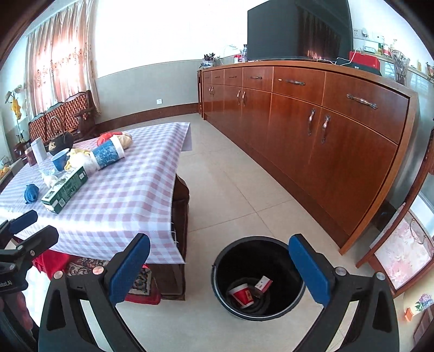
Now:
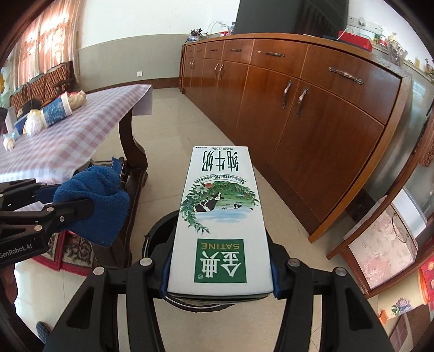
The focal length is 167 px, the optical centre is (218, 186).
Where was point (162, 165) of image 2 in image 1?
[200, 194]
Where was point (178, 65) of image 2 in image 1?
[196, 91]
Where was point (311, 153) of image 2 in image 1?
[337, 175]
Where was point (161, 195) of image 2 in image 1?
[205, 223]
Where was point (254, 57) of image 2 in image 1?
[275, 85]
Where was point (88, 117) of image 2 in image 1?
[150, 164]
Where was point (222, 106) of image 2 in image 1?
[248, 132]
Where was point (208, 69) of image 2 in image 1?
[229, 96]
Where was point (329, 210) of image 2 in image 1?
[356, 224]
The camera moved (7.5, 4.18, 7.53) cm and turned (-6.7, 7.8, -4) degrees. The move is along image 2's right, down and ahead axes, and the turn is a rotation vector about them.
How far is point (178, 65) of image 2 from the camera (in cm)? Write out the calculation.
Same point in image 1: (196, 91)
Lens distortion: too large to triangulate
Depth by eye ≈ 211.9 cm
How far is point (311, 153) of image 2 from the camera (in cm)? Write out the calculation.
Same point in image 1: (337, 175)
Lens distortion: too large to triangulate
Depth by eye ≈ 57.6 cm
